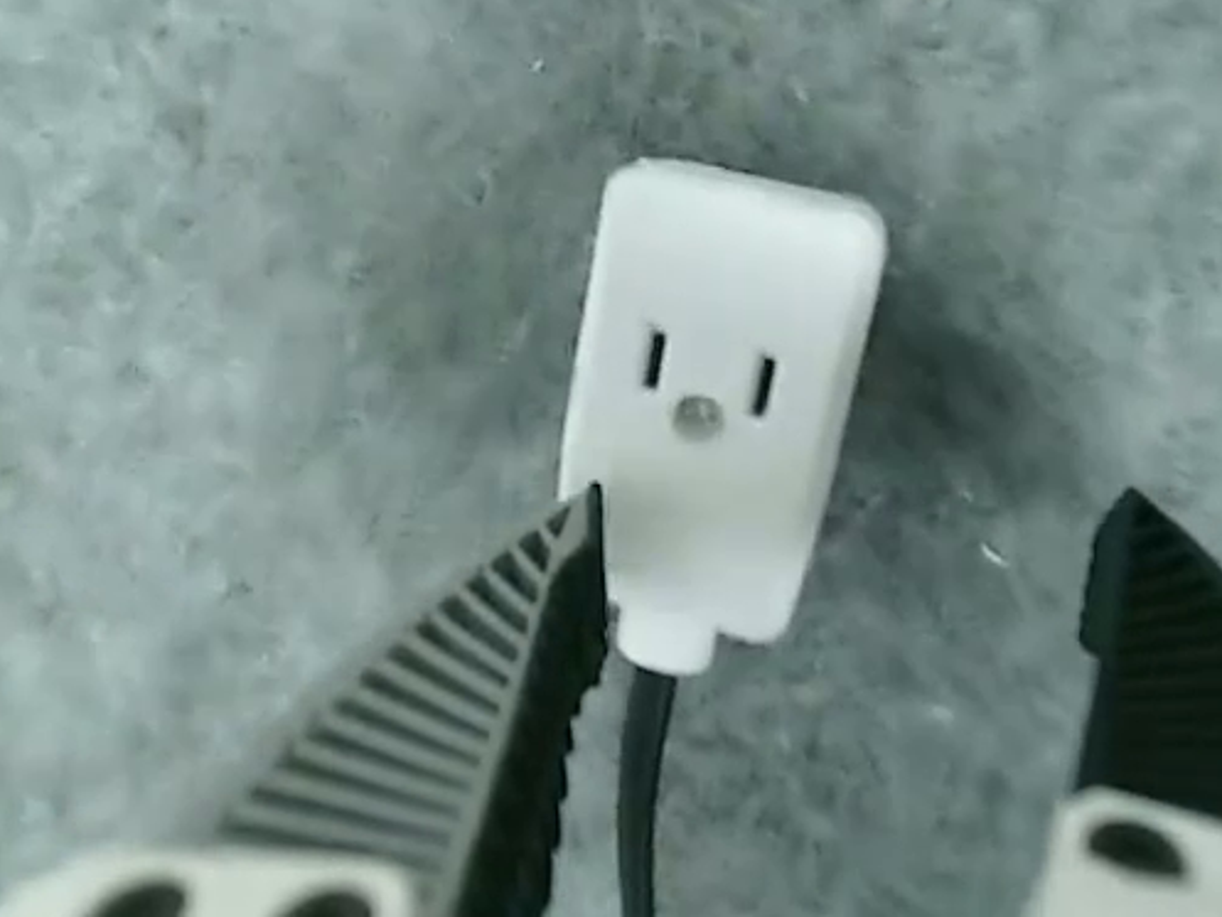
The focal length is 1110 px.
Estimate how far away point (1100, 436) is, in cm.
12.2
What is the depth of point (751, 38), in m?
0.122
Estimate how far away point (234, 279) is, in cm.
13.5
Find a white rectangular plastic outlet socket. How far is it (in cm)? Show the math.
Position in the image: (733, 283)
Opposite edges: (655, 670), (754, 178)
Size in the image = sqrt((754 - 655)^2 + (670 - 178)^2) = 502 px
Physical size ≈ 5.1 cm
Distance from the camera = focal length * physical size / size in the image = 1110 * 5.1 / 502 = 11.3 cm
